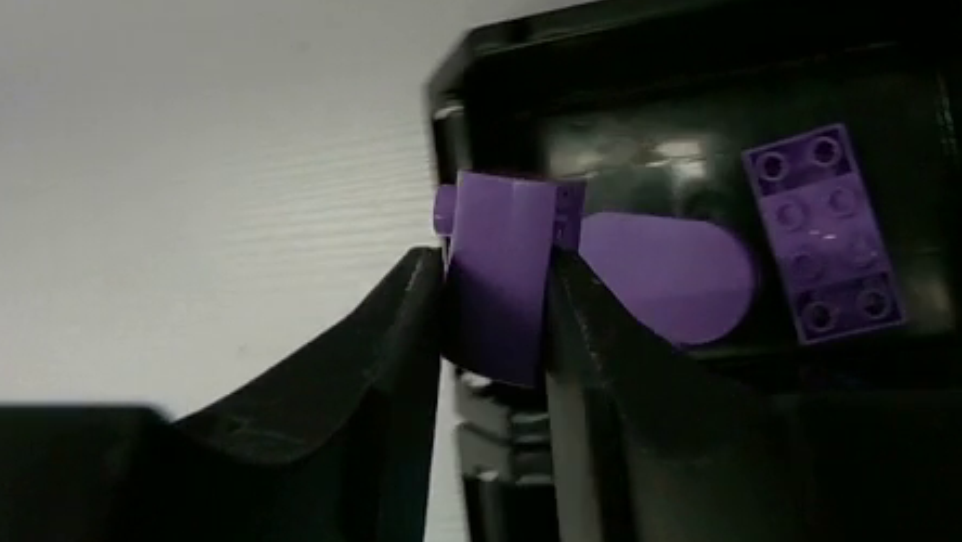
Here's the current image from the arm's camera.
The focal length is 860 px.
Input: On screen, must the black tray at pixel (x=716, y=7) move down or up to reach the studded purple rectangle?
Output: Down
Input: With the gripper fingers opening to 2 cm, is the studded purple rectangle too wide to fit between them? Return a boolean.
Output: True
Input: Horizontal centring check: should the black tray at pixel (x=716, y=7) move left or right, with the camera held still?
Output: Left
